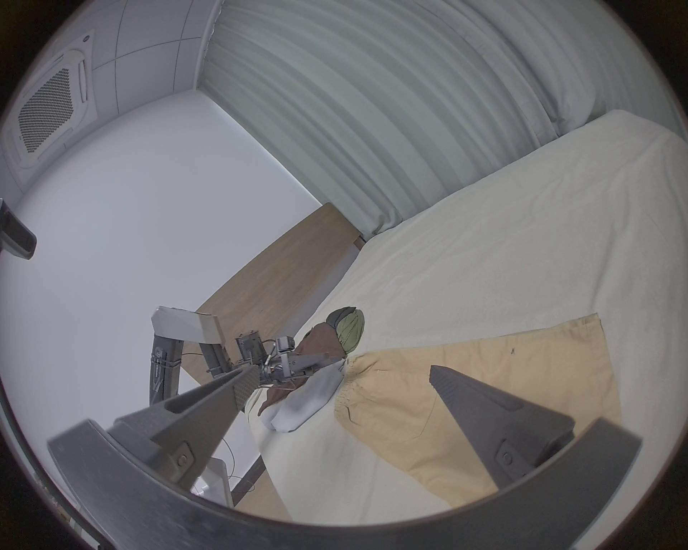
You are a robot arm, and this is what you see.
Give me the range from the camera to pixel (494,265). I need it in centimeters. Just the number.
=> 36.8
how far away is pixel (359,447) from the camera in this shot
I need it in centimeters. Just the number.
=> 27.1
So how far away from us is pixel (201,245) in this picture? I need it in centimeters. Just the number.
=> 95.6
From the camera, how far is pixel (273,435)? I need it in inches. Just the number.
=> 17.1
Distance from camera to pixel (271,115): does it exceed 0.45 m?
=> Yep
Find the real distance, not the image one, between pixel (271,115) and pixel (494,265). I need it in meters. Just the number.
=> 1.714
